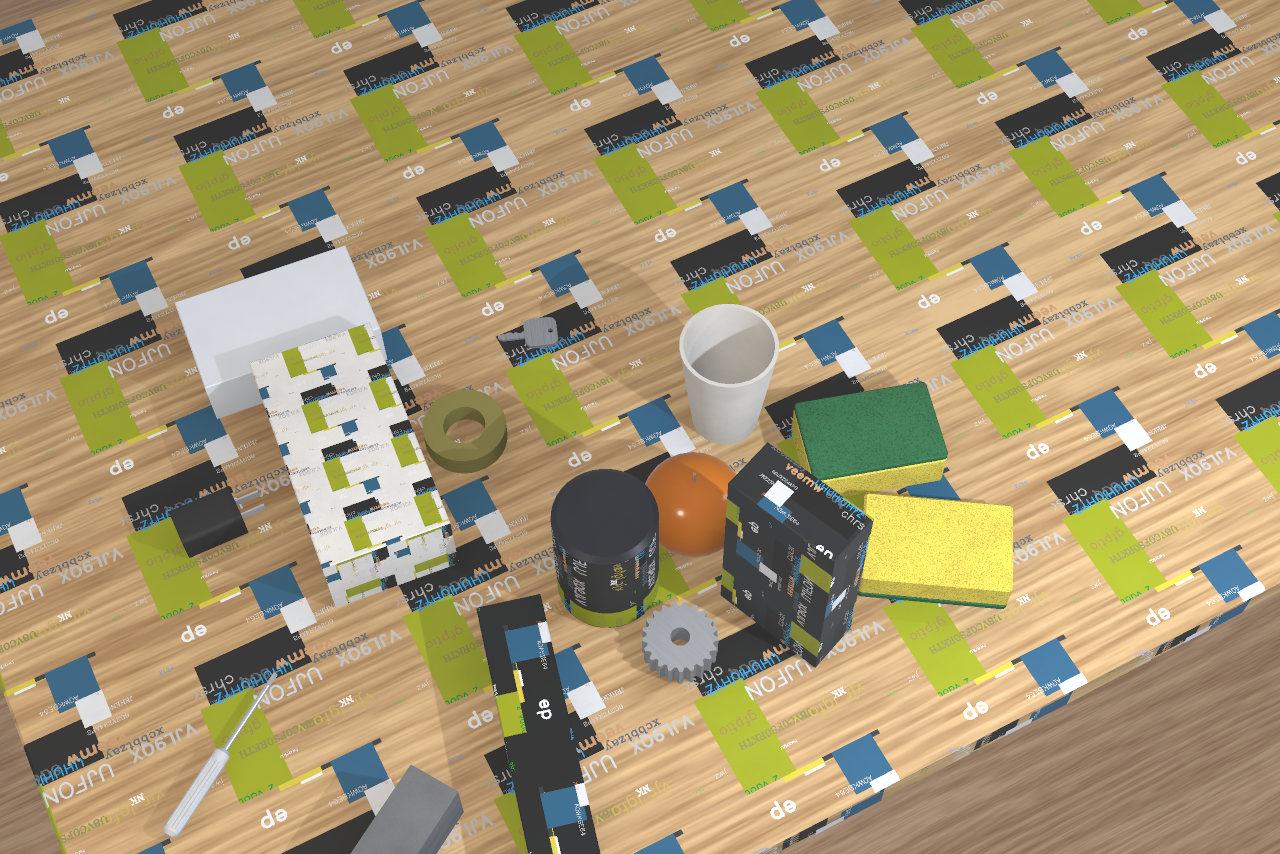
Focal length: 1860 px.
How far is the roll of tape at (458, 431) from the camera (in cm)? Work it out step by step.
Real size: about 6.2 cm
Opposite edges: (424, 436), (506, 426)
Size in the image = sqrt((506 - 424)^2 + (436 - 426)^2) = 83 px
Depth = focal length * real size / size in the image = 1860 * 6.2 / 83 = 138.9 cm
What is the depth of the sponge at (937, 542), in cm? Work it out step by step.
Real size: about 7.6 cm
Opposite edges: (932, 602), (941, 499)
Size in the image = sqrt((941 - 932)^2 + (602 - 499)^2) = 103 px
Depth = focal length * real size / size in the image = 1860 * 7.6 / 103 = 137.2 cm
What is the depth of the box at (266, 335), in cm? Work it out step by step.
Real size: about 13.9 cm
Opposite edges: (195, 361), (368, 300)
Size in the image = sqrt((368 - 195)^2 + (361 - 300)^2) = 183 px
Depth = focal length * real size / size in the image = 1860 * 13.9 / 183 = 141.3 cm
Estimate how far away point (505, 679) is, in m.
1.28
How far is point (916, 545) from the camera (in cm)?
133.7
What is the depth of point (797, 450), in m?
1.41
